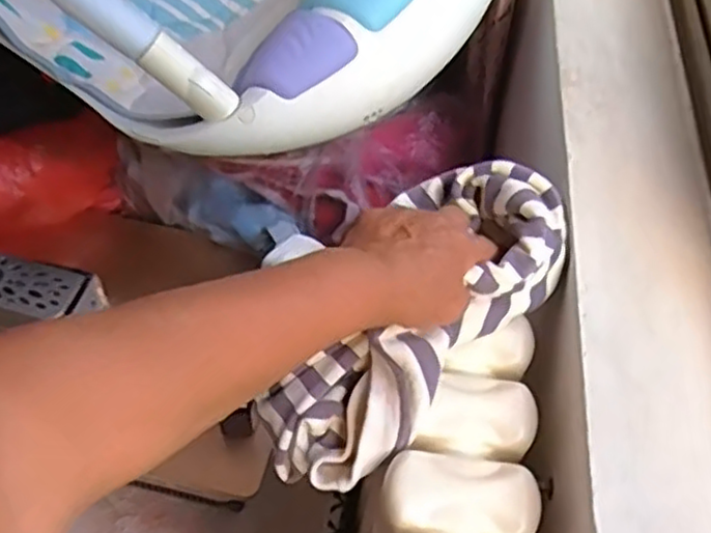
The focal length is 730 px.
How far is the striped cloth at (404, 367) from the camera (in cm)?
49.9
